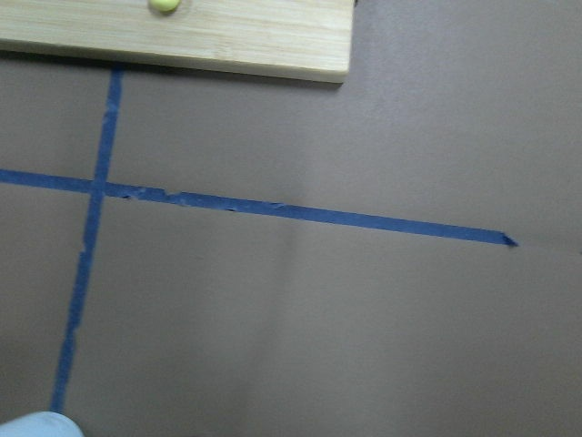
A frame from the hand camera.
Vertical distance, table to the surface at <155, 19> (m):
0.016
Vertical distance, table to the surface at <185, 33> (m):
0.016
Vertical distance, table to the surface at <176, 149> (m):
0.000
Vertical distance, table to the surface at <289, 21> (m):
0.016
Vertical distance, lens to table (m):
0.317
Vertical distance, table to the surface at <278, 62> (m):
0.016
